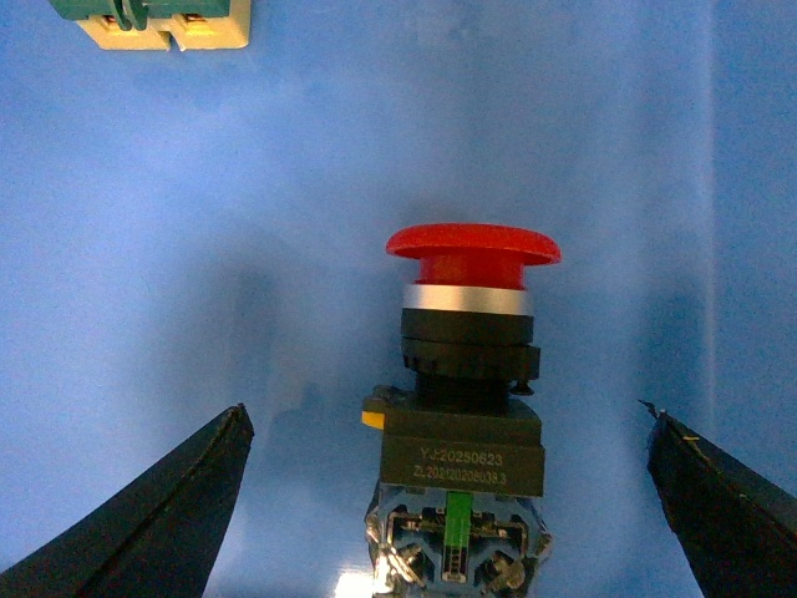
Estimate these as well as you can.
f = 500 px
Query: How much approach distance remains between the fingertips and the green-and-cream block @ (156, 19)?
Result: 0.070 meters along the approach axis.
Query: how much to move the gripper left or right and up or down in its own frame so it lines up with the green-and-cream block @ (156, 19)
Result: Move 0.071 meters to the left and 0.070 meters up.
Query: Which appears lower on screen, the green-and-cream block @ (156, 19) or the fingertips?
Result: In the 2D image, the fingertips appear lower than the green-and-cream block @ (156, 19).
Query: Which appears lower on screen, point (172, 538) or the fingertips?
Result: In the picture, point (172, 538) appears lower than the fingertips.
